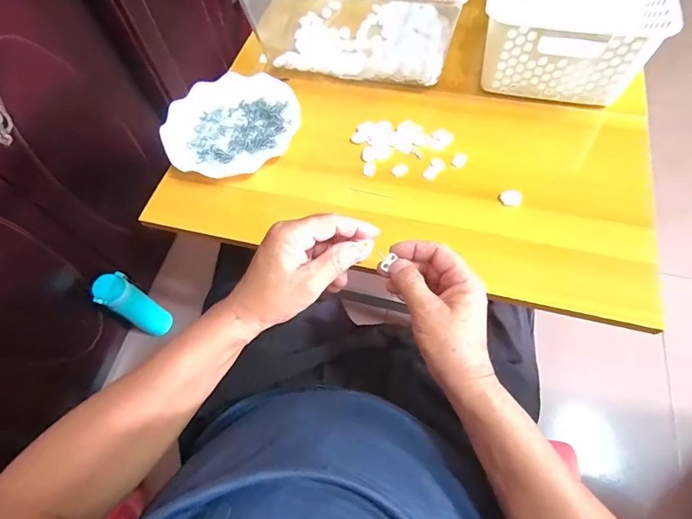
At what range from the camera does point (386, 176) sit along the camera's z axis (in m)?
0.514

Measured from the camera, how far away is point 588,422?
39.92 inches

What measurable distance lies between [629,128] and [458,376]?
38.6 centimetres

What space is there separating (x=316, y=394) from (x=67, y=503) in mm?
205

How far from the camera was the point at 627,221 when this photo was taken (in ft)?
1.402

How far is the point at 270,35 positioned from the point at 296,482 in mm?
624

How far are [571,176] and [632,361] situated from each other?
0.718m

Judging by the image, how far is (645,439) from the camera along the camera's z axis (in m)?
0.867

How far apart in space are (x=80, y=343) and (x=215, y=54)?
2.554 feet

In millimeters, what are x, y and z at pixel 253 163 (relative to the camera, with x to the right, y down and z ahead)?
(-124, -128, 538)

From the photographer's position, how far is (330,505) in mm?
261

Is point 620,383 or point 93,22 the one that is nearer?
point 93,22

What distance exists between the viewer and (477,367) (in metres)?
0.317

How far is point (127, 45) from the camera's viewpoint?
76.9cm

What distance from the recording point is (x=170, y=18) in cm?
90.2

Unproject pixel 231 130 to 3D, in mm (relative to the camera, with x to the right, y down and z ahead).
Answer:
(-161, -181, 566)

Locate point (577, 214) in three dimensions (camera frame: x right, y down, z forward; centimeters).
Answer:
(25.7, -5.0, 44.8)

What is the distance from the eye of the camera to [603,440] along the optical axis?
3.172 ft

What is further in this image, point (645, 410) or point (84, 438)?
point (645, 410)

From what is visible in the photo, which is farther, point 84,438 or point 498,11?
point 498,11

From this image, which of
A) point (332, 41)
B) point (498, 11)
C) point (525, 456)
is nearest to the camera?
point (525, 456)

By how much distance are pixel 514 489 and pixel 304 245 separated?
0.250m

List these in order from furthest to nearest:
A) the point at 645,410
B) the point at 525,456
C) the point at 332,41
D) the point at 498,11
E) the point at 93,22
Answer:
the point at 645,410
the point at 93,22
the point at 332,41
the point at 498,11
the point at 525,456
